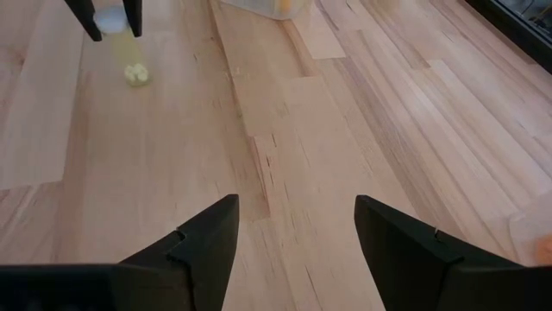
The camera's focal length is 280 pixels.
nearer to lens (the point at (298,146) / the point at (47,41)) = point at (298,146)
the point at (372,253) ↔ the point at (305,145) distance (m) = 0.156
d_depth(the point at (272,28), the point at (305,145)) (m) = 0.091
the point at (298,146) distance from the point at (172,130) (m) = 0.107
nearer the camera, the point at (372,253) or the point at (79,225) = point at (372,253)
